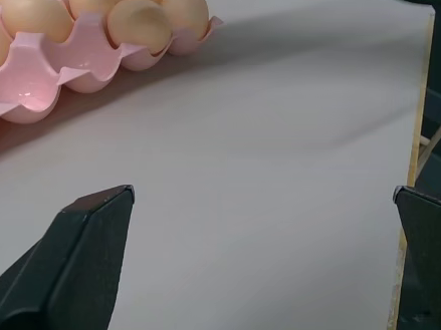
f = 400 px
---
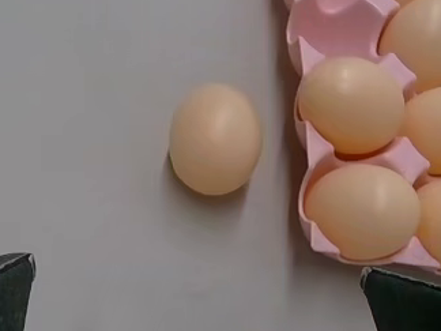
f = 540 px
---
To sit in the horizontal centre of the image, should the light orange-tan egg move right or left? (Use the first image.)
right
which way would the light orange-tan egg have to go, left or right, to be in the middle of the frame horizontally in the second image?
left
